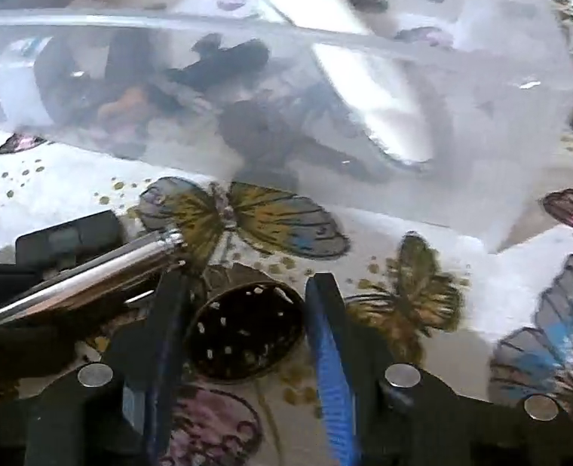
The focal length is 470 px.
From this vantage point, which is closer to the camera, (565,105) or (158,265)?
(565,105)

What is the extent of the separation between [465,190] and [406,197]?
2.1 cm

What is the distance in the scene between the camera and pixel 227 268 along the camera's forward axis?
15.5 centimetres

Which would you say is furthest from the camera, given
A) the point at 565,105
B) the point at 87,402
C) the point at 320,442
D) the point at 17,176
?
the point at 17,176

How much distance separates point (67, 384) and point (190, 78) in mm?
98

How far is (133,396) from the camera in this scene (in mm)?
76

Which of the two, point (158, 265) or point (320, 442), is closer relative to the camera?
point (320, 442)

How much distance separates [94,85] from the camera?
0.152 metres

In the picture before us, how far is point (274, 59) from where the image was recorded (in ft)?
0.396

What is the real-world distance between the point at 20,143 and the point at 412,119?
0.179 meters

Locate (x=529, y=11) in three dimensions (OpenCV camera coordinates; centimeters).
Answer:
(8.5, -7.2, 13.0)

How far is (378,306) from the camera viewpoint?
0.483 feet

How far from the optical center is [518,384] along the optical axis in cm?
12.8

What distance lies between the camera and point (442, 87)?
11.1 centimetres

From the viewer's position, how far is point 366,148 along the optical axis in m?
0.140

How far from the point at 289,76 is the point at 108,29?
0.059 metres

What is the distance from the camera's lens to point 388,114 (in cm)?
12.6

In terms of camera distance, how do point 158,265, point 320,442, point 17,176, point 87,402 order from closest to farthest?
1. point 87,402
2. point 320,442
3. point 158,265
4. point 17,176

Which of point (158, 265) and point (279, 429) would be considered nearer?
point (279, 429)

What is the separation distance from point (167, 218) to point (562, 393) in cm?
15.0

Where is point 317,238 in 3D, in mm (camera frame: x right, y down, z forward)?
(11, 2, 161)

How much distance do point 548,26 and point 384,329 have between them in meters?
0.104

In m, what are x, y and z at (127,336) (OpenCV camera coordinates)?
(-0.032, 0.022, 0.091)
